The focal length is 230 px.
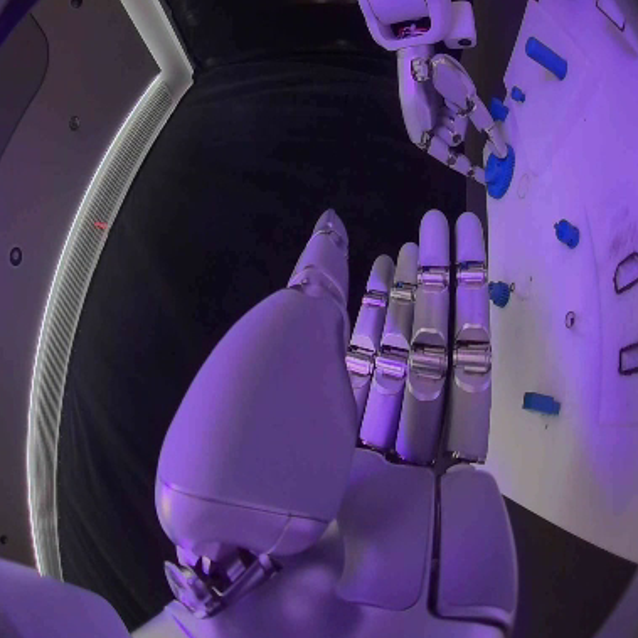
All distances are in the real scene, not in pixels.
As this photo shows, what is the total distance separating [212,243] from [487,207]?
0.759 metres

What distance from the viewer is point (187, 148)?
2.686 feet

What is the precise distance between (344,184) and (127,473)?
45.67 inches

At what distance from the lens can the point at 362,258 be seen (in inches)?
25.00

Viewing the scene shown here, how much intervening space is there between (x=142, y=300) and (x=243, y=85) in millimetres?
921

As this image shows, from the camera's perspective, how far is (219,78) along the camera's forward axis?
0.892m

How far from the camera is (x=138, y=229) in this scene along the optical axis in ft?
2.569

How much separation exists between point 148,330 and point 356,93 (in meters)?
1.086

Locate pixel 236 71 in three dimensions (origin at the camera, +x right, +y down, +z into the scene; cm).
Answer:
(-43.2, -104.6, 87.7)

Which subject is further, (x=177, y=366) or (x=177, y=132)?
(x=177, y=132)

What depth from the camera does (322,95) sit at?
75.5cm

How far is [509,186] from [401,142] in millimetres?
595

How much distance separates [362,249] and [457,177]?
0.406 meters

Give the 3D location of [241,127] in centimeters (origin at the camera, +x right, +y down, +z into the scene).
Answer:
(-32.1, -64.1, 78.6)

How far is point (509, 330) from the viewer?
19.0 cm

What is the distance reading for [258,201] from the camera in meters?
0.711

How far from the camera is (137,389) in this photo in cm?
65.9

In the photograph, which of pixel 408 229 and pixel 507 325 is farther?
pixel 408 229

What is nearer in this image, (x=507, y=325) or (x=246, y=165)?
(x=507, y=325)

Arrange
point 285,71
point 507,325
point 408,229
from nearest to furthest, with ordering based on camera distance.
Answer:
point 507,325
point 408,229
point 285,71

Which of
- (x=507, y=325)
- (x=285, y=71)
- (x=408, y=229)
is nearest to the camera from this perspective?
(x=507, y=325)

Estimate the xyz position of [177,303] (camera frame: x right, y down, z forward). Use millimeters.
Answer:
(-486, -39, 694)

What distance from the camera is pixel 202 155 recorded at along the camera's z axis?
792 mm
